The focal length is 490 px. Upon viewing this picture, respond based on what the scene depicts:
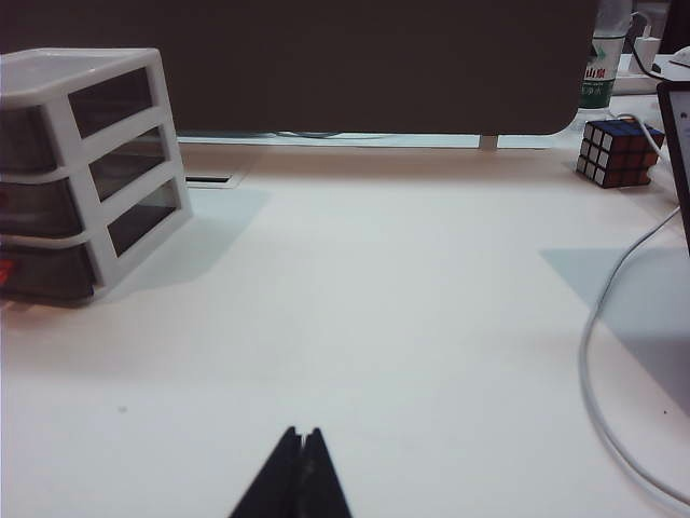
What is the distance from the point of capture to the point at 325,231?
48.0 cm

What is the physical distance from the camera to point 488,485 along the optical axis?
0.25 m

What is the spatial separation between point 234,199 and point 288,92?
0.607 feet

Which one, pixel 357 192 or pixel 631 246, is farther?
pixel 357 192

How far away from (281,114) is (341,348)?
41.9cm

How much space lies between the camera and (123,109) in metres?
0.39

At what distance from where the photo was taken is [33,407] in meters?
0.29

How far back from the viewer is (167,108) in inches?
17.02

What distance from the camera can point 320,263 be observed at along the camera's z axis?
428 millimetres

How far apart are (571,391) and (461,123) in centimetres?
42.7

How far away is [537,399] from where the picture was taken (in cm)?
29.6

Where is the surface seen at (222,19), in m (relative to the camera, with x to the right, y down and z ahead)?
(-0.157, -0.289, 0.601)

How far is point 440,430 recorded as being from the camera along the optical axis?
278 millimetres

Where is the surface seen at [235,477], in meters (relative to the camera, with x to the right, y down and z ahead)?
(-0.059, 0.112, 0.252)

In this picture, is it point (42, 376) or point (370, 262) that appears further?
point (370, 262)

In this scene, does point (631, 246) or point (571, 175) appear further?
point (571, 175)

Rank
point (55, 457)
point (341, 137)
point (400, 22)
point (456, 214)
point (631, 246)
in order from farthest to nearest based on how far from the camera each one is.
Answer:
point (341, 137)
point (400, 22)
point (456, 214)
point (631, 246)
point (55, 457)

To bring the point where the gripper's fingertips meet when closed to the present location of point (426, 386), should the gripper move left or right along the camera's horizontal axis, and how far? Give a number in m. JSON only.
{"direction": "right", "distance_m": 0.056}

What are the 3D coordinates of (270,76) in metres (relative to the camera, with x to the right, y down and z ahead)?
(-0.104, -0.233, 0.632)

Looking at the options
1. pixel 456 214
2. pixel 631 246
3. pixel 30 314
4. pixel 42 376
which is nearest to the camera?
pixel 42 376

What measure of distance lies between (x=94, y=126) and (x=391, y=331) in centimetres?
26.0

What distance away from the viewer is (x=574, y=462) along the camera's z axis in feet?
0.85

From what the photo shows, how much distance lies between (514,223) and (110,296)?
37.4cm

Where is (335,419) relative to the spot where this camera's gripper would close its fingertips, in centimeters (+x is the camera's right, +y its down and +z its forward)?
(0.0, 5.6, 18.8)

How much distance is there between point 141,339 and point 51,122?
0.15 metres

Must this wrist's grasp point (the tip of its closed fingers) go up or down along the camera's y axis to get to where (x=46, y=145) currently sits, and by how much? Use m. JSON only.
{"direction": "up", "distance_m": 0.107}

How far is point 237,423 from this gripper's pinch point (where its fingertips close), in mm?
202
